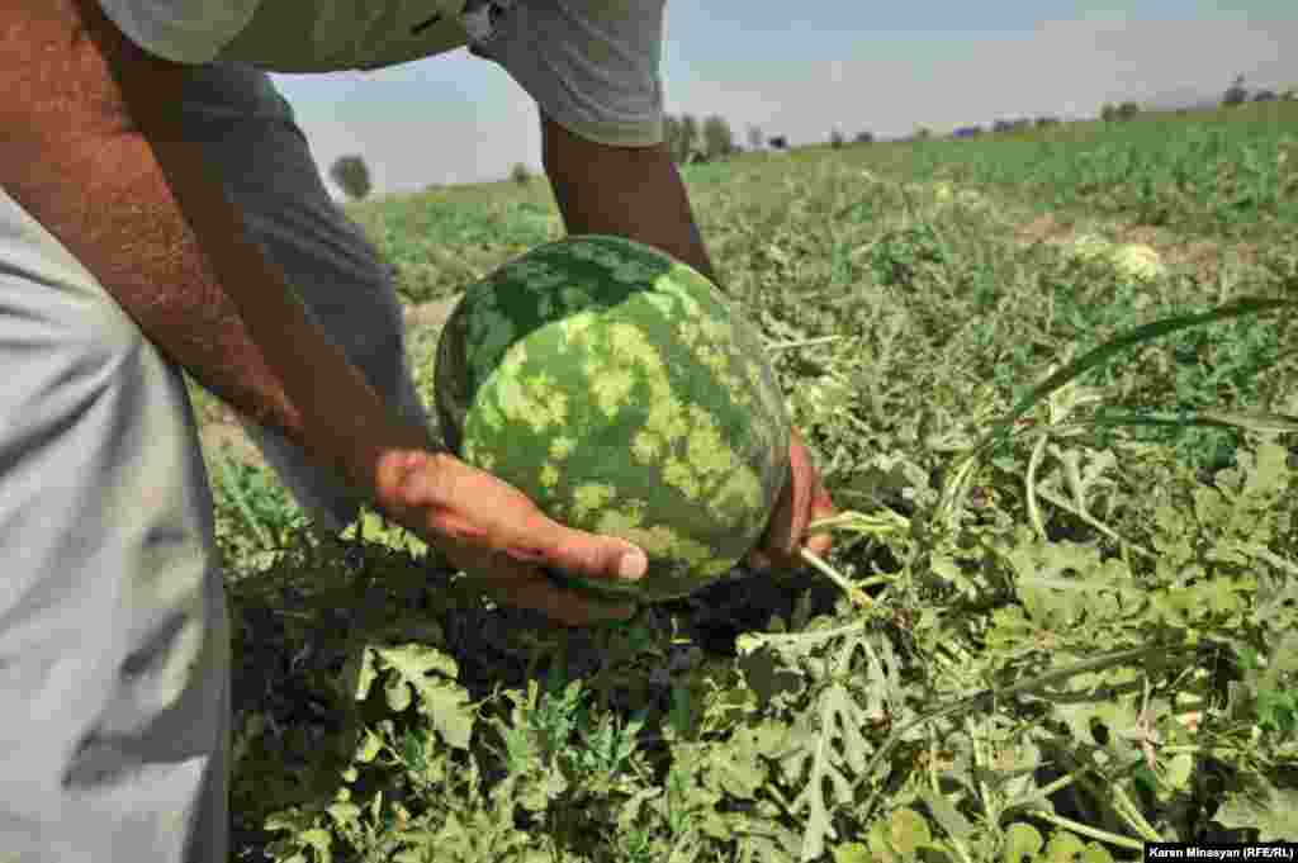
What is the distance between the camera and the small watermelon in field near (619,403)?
84.4 centimetres.

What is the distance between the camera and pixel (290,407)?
79.4 centimetres.

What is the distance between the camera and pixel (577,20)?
99.9 centimetres.

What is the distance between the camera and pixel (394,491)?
80.5 centimetres.

